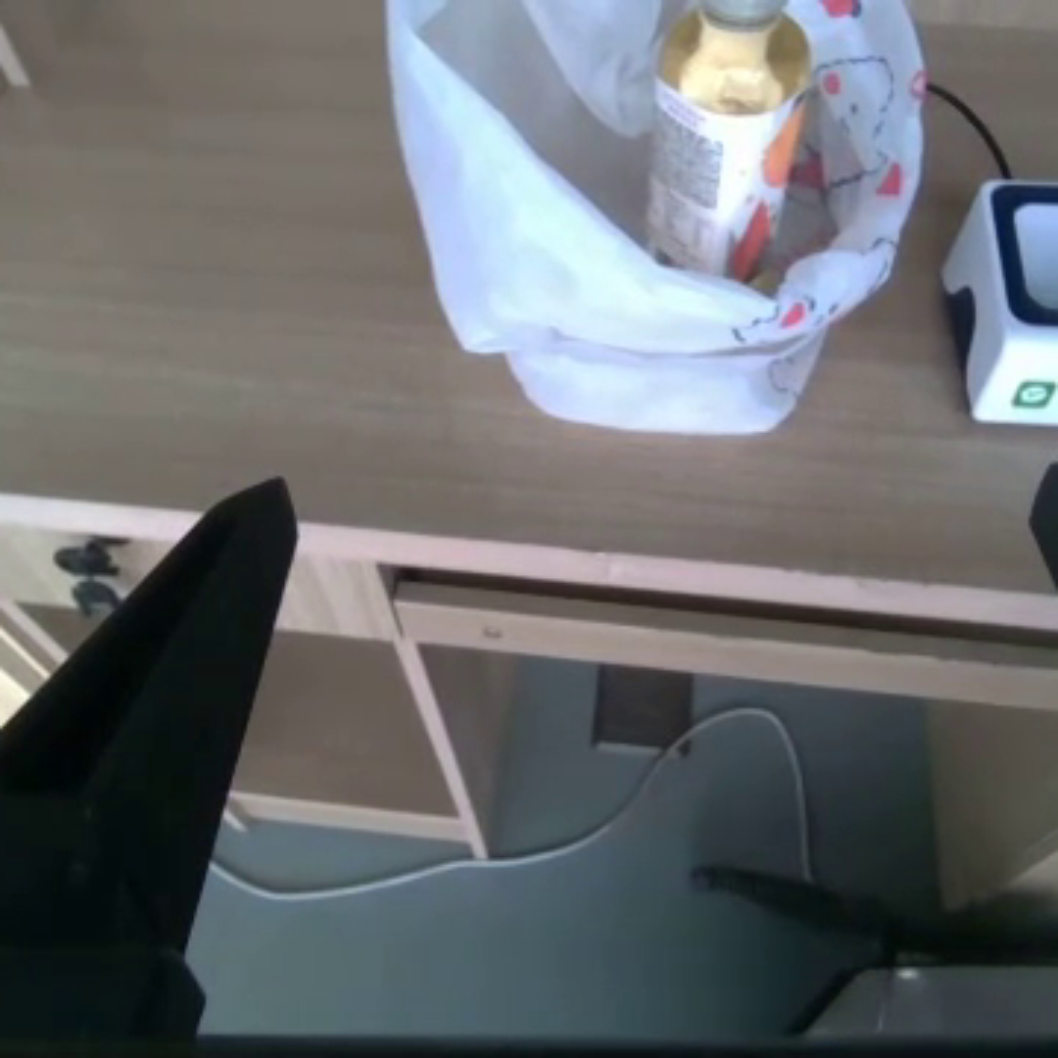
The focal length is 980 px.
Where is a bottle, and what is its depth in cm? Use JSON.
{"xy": [736, 54], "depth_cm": 41.7}
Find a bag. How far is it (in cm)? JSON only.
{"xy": [650, 348], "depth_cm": 42.1}
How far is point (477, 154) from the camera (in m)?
0.394
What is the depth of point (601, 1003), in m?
0.995
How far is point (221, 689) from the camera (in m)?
0.103
